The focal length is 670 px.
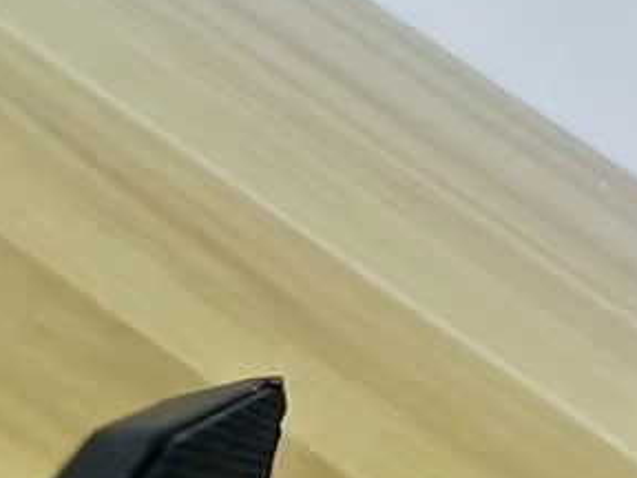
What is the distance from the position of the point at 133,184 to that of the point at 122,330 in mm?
56

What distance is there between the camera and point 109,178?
7.55 inches

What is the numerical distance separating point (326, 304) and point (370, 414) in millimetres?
39

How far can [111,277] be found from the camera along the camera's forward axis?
0.16 m

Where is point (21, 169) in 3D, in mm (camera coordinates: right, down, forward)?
(-69, -15, 182)

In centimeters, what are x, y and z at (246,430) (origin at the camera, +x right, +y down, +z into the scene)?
(-0.9, 2.5, 8.8)

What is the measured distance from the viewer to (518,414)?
16.8 centimetres

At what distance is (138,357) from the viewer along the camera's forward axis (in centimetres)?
14.4

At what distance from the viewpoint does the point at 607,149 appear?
454mm

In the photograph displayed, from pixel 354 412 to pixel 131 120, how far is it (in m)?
0.12

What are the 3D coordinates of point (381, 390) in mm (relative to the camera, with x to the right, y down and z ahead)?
(15, 36, 158)

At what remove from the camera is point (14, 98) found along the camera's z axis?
208 millimetres

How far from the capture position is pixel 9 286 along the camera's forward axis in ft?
0.49

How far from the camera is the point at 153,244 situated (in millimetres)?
176

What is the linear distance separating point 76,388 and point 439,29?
417 mm

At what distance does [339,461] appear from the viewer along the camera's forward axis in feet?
0.44
